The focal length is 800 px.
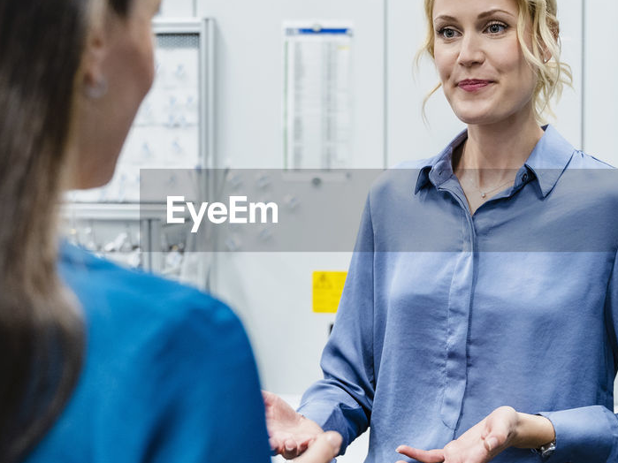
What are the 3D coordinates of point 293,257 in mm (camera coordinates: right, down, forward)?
(-47, 81, 2511)

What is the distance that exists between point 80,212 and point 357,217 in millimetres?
903

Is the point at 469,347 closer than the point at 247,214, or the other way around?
the point at 469,347

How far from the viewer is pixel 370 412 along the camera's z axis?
1374 mm

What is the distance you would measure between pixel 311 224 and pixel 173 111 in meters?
0.56

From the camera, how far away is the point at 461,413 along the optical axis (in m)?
1.25

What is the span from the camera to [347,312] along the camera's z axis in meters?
1.40

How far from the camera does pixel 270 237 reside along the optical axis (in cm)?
251

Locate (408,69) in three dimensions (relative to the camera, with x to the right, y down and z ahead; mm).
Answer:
(304, -493, 2427)

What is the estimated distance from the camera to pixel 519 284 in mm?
1250

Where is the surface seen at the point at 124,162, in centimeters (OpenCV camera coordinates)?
(-58, -22, 254)

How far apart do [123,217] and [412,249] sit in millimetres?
1425

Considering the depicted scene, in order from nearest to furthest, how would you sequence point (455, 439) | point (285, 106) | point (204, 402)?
point (204, 402) → point (455, 439) → point (285, 106)

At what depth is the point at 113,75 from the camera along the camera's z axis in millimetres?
506

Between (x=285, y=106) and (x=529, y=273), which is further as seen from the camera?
(x=285, y=106)

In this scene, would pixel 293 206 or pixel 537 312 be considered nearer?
pixel 537 312

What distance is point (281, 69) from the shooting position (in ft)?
8.13

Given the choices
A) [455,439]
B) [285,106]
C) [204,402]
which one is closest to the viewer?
[204,402]

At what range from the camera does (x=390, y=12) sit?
7.93ft

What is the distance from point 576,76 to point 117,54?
6.97ft

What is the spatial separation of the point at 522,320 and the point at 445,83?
1.35 ft

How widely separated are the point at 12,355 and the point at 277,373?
2171 mm

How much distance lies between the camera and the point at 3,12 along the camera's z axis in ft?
1.41
